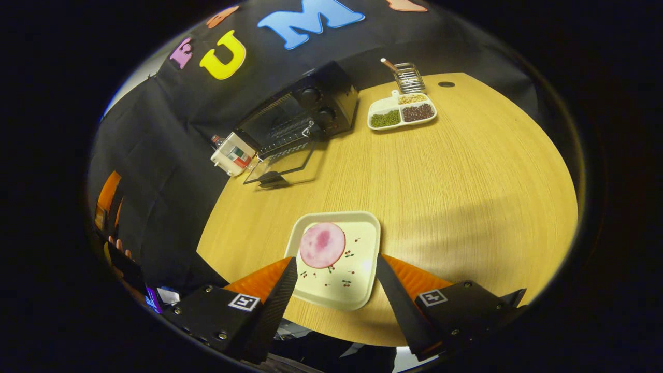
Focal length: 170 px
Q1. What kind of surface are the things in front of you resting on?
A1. They are resting on a light wood-grain table.

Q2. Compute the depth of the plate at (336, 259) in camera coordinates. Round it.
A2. 0.20 m

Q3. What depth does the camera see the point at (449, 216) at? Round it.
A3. 0.16 m

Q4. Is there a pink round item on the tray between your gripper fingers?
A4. Yes, there is.

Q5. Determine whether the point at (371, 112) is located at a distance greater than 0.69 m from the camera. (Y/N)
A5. N

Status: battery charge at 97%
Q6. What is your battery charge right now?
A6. My battery charge is at 97%.

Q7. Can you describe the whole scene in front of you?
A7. I see a table with a dark toaster oven whose door is open, a divided white dish holding green, dark and pale bits, and a pale tray with a round pink item and scattered dark bits on it. Behind the table is a dark cloth with large colourful letters. My two black and orange gripper fingers reach in from the bottom.

